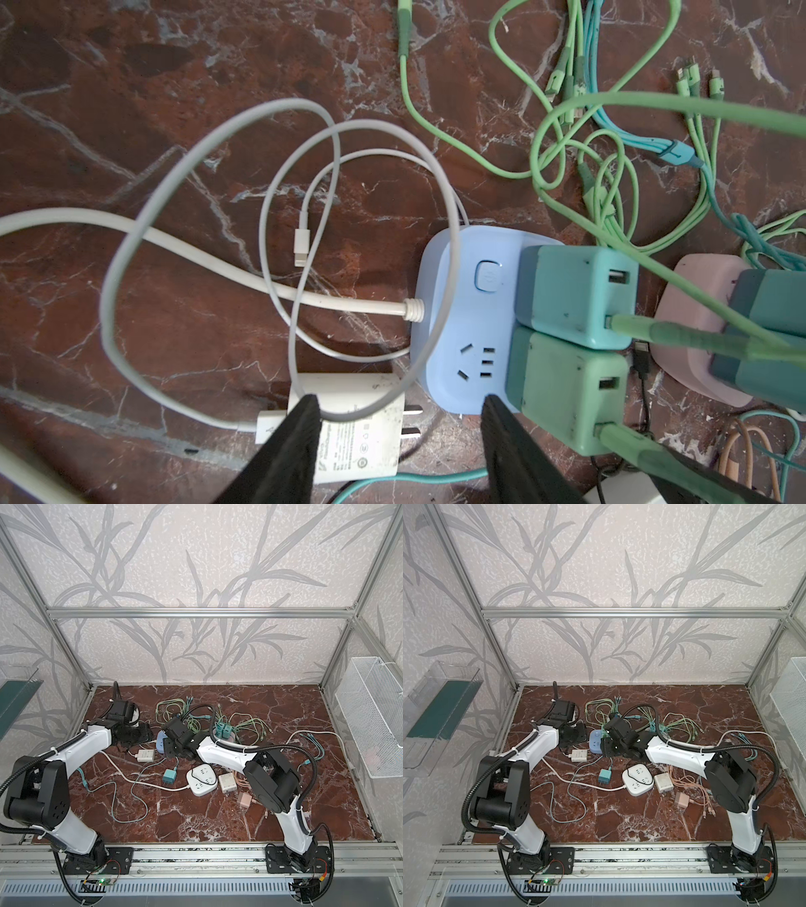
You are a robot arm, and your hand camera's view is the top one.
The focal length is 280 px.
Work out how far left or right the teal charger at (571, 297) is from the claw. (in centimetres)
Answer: right by 7.8
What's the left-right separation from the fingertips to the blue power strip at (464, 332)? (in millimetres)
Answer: right by 36
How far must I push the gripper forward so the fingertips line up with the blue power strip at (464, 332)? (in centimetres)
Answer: 5.6
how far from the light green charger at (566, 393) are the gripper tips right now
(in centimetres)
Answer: 8.2
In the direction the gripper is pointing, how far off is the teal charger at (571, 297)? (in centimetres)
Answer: 4.3
